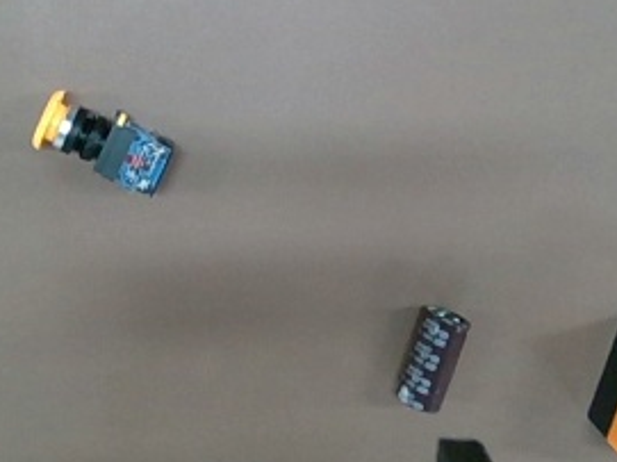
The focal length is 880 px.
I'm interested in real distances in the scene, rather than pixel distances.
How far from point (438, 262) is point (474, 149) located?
0.252 feet

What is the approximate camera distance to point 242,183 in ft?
1.816

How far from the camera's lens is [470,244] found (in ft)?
1.893

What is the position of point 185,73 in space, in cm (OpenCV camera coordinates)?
(-7.6, -9.7, 53.3)

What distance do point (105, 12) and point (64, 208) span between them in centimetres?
12.5

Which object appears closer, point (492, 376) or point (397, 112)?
point (397, 112)

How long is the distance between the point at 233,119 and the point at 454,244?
0.163 meters

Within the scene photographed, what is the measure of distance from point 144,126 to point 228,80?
59 millimetres

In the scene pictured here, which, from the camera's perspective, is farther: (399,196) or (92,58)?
(399,196)

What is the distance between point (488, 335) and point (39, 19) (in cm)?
35.0

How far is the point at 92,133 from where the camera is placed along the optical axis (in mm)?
511

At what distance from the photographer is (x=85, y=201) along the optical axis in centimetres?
54.7

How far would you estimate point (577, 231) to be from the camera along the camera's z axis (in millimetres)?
582

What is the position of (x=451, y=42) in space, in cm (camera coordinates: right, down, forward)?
(8.8, -11.8, 54.4)

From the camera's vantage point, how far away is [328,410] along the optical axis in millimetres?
596

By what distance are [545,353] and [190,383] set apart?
9.18 inches

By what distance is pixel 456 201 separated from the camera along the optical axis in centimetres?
56.9

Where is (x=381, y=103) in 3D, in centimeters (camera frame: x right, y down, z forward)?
(4.5, -8.0, 54.9)

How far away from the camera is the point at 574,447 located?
2.030 feet

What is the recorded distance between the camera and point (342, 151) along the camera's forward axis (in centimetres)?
55.4
